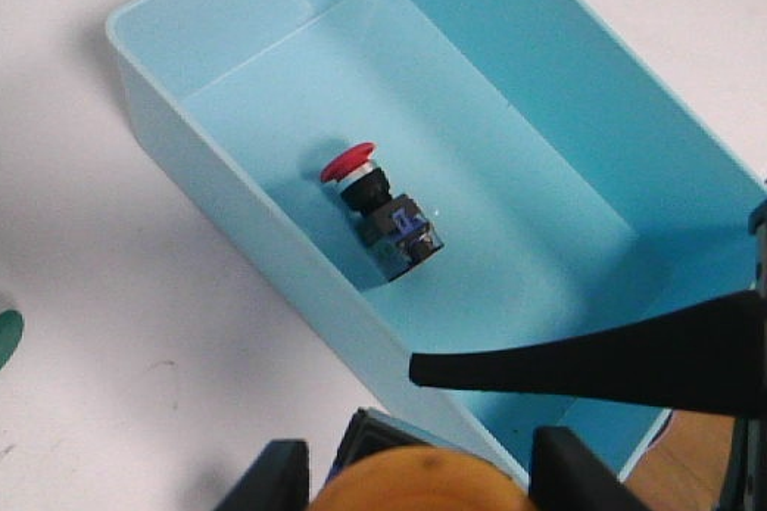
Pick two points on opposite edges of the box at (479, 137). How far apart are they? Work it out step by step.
True size ≈ 23.9 cm
Edge pixels: (299, 310), (601, 20)
Size in the image = √((601 − 299)² + (310 − 20)²) = 419 px
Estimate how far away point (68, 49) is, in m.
0.42
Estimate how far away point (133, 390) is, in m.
0.38
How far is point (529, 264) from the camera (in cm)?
46.5
